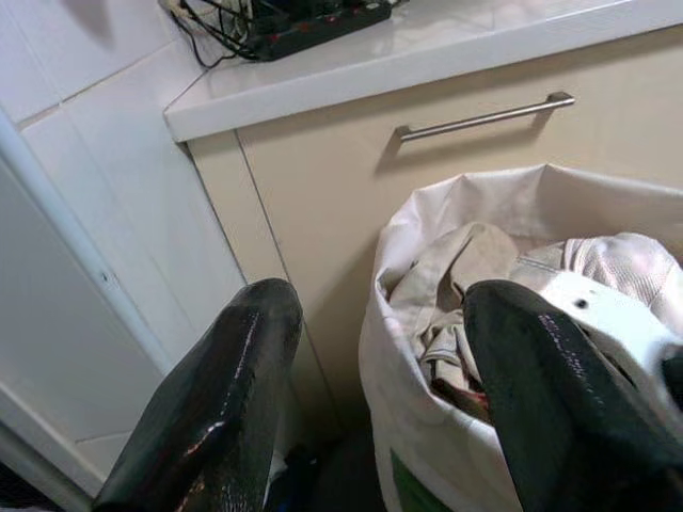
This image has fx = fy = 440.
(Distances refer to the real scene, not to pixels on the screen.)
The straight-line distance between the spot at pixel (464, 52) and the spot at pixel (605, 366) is 44 centimeters.
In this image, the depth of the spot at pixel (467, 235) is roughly 46 centimeters.
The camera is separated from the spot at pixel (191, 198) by 48 centimeters.
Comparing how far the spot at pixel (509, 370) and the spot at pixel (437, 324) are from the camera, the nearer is the spot at pixel (509, 370).
